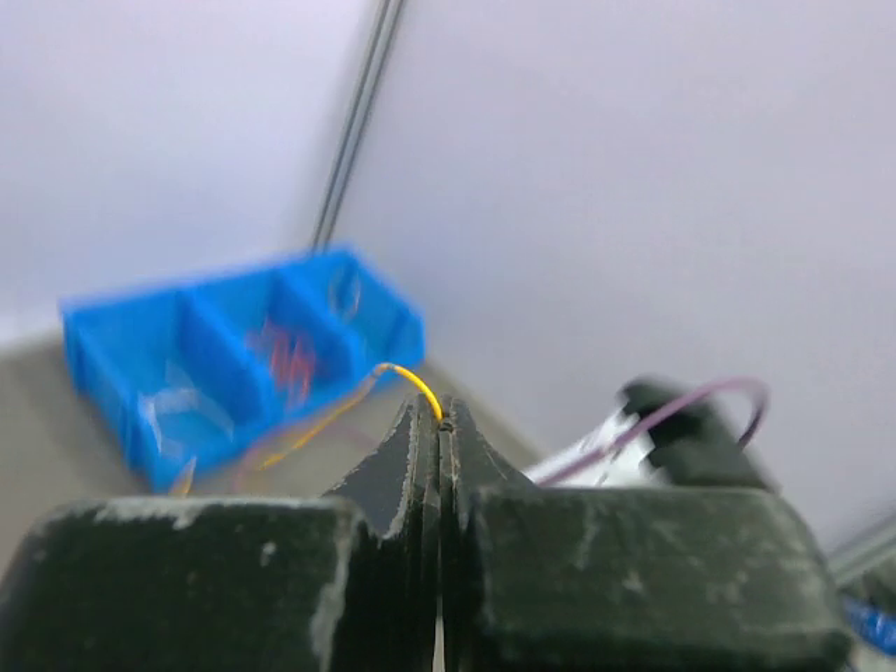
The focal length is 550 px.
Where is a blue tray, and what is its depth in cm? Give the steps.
Pixel: (170, 360)
Edges: (97, 407), (374, 276)
Size in the image = √((374 − 97)² + (407 − 276)²) = 306 px
Physical size ≈ 45.4 cm
Distance from the camera = focal length × physical size ÷ size in the image = 550 × 45.4 ÷ 306 = 81.6 cm
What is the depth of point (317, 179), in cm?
102.2
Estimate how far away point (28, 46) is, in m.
0.550
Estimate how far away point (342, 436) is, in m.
0.794
